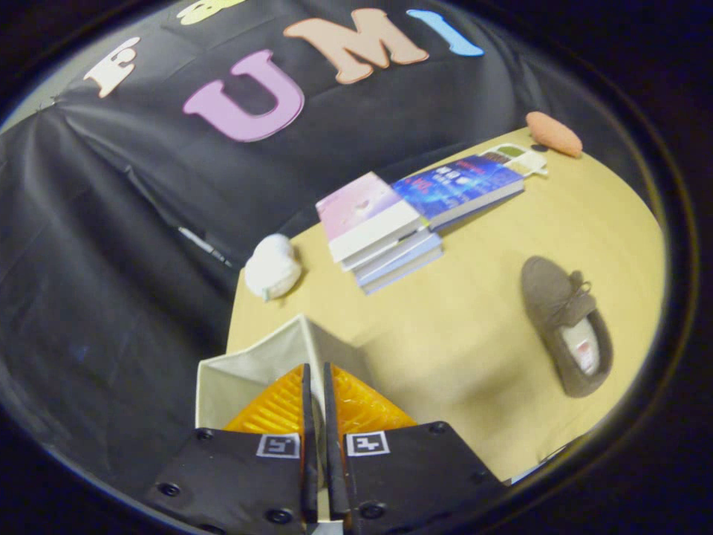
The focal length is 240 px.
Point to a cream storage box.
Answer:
(250, 371)

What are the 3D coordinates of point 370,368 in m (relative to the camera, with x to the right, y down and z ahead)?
(0.028, 0.184, 0.358)

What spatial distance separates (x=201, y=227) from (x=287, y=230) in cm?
32.3

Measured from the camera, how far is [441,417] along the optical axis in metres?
0.263

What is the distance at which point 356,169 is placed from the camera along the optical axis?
748 millimetres

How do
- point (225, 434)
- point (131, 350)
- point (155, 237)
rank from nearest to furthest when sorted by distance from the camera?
point (225, 434) → point (131, 350) → point (155, 237)

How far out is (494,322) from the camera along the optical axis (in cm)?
31.8

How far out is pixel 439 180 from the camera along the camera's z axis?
490mm

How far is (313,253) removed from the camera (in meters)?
0.607

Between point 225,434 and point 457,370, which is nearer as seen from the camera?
point 225,434

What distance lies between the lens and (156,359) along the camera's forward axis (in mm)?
410

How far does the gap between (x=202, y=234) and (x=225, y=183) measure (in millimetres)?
235

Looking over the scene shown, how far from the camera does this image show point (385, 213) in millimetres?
427

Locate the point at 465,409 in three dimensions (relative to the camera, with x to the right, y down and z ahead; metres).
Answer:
(0.161, 0.216, 0.257)

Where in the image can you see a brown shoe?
(566, 328)

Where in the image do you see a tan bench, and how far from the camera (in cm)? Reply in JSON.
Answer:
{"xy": [474, 348], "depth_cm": 30.8}

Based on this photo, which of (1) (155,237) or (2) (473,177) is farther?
(1) (155,237)

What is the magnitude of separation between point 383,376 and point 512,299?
0.245 m

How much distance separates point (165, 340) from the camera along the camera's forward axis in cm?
46.1

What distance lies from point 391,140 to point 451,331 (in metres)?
0.672
